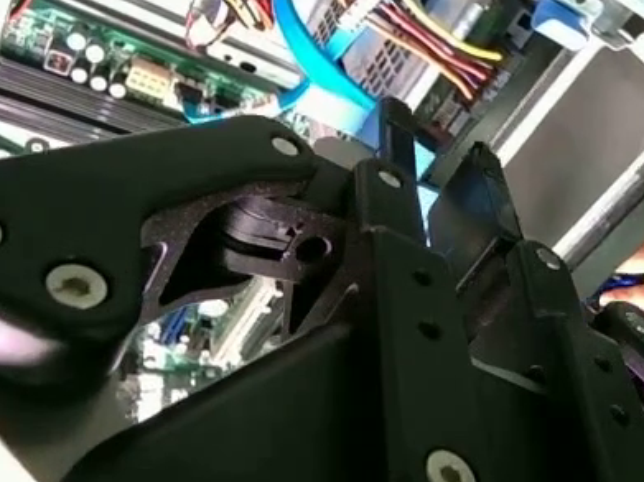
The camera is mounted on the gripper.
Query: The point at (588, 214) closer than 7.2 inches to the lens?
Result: No
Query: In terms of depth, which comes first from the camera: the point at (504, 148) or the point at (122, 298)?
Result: The point at (122, 298)
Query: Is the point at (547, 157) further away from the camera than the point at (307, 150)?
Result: Yes
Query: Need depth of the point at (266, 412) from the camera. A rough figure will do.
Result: Approx. 3 inches
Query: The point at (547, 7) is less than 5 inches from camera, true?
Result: No
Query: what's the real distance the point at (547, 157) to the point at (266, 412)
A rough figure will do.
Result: Approx. 10 inches
